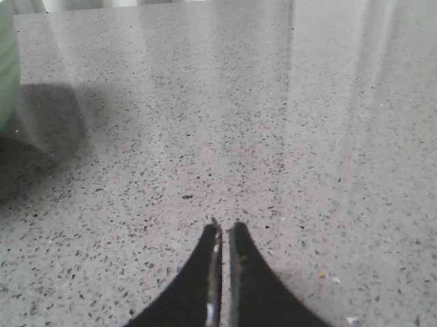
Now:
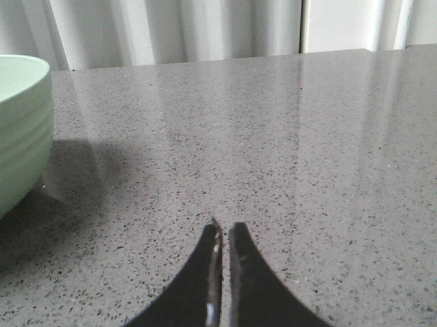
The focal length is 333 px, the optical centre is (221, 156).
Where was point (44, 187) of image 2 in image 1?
[16, 131]
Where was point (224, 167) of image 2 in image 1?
[210, 110]
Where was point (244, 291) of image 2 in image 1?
on the gripper
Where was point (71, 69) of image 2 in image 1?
[45, 12]
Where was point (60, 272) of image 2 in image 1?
[35, 215]
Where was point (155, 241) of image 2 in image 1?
[136, 183]
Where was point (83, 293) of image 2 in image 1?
[60, 234]
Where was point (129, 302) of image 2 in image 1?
[109, 242]
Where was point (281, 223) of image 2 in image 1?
[268, 163]
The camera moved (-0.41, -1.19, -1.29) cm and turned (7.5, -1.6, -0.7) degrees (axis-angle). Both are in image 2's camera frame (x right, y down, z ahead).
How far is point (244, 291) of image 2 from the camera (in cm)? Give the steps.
Same point in image 1: it moves with the camera, so can't triangulate
Depth by eye: about 7.5 cm
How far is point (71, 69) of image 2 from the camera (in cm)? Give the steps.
Same point in image 1: (45, 12)
Lens distortion: small
Without the rotation = (45, 12) rotated by (-7.5, 1.6, 0.7) degrees = (66, 61)
Disparity in y = 61 - 69 = -8 px, too small to triangulate
Depth by eye: about 64.6 cm
